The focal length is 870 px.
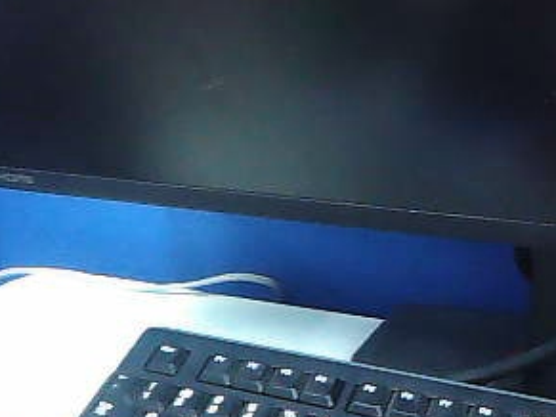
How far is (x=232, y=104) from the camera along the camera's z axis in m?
0.356

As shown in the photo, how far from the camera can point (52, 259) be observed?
2.018ft

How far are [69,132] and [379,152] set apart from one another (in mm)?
140

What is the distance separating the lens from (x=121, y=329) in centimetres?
52.5

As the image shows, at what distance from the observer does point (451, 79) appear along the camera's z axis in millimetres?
318

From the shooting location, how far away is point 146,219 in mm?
569

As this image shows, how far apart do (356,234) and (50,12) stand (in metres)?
0.226

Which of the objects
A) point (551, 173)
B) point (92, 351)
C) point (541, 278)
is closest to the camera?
point (551, 173)

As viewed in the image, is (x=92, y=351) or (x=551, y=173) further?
(x=92, y=351)

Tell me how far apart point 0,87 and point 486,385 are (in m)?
0.265

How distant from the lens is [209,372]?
0.425m

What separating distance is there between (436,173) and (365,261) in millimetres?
188

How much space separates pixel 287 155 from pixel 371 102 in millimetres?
45

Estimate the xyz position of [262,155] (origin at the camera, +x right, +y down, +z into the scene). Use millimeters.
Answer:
(-6, -22, 364)

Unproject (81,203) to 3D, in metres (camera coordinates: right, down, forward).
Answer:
(-0.130, -0.003, 0.581)

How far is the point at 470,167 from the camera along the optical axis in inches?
13.12

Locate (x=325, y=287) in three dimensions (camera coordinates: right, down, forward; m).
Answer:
(0.030, 0.050, 0.543)

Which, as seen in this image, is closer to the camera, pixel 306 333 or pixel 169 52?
pixel 169 52

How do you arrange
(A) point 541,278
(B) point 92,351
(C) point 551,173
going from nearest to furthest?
(C) point 551,173 < (A) point 541,278 < (B) point 92,351

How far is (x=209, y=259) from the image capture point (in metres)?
0.566

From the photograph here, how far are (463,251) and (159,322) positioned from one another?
18.7 centimetres

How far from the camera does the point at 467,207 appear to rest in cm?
34.3
